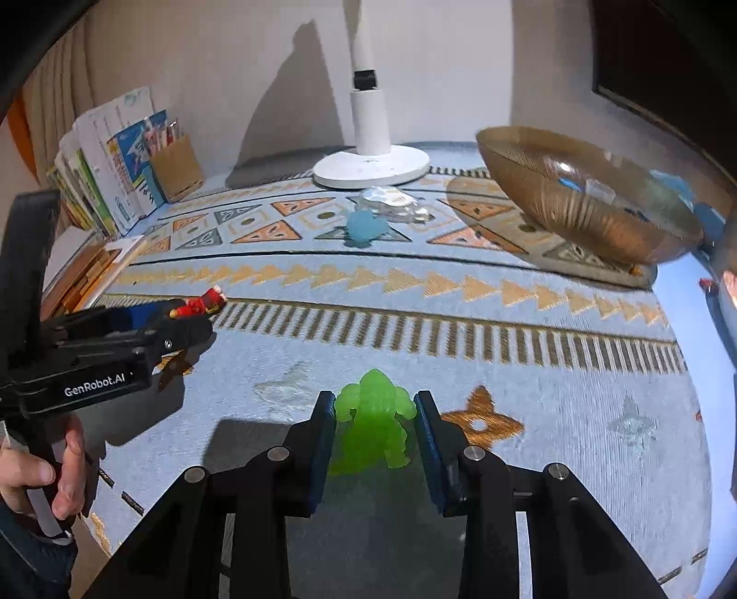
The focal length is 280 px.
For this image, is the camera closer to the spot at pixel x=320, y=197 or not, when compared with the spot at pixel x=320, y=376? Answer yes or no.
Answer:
No
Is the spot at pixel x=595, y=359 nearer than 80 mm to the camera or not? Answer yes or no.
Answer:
No
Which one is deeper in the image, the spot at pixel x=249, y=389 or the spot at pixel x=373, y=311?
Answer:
The spot at pixel x=373, y=311
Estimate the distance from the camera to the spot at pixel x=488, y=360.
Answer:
147 mm
